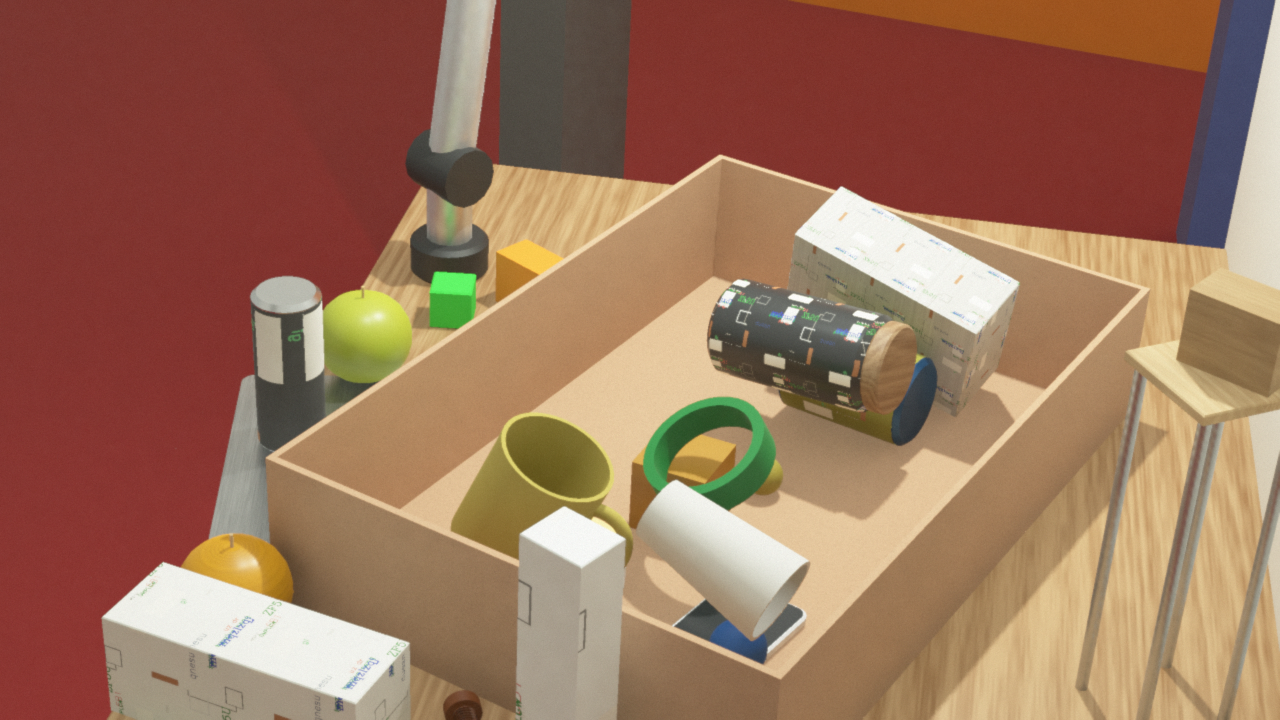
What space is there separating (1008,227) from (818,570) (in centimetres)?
61.1

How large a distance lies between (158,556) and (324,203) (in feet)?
3.464

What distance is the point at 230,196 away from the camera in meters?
3.814

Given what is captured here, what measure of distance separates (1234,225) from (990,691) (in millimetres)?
722

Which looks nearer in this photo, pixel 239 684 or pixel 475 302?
pixel 239 684

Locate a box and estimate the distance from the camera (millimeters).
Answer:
(245, 657), 1355 millimeters

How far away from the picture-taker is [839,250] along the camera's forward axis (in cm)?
173.5

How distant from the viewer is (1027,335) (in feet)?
5.936

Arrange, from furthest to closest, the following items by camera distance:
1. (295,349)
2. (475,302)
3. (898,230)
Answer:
(475,302) → (898,230) → (295,349)

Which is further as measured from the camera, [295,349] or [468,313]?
[468,313]

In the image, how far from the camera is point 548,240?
2017 mm

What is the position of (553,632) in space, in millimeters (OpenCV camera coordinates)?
(-51, 160, 1282)

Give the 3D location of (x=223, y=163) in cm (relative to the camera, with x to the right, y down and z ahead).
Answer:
(-75.1, -35.4, 392.5)

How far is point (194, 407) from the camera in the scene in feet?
10.568

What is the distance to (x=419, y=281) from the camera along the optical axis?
6.360ft

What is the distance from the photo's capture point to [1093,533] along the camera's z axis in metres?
1.649

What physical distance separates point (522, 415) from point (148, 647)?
0.950 ft

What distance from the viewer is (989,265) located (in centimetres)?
180.1
